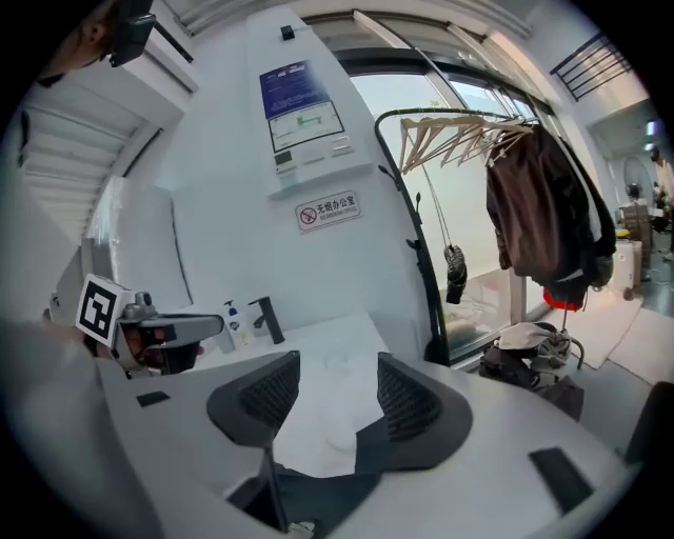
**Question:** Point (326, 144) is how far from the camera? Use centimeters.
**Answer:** 51.3 cm.

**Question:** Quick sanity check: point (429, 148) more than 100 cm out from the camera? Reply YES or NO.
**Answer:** NO.

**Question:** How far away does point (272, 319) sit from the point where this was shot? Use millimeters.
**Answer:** 539 mm.

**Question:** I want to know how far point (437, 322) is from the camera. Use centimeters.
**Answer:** 52.1 cm.

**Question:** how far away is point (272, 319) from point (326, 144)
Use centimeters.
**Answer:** 69.3 cm.

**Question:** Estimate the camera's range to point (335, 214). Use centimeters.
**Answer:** 58.7 cm.

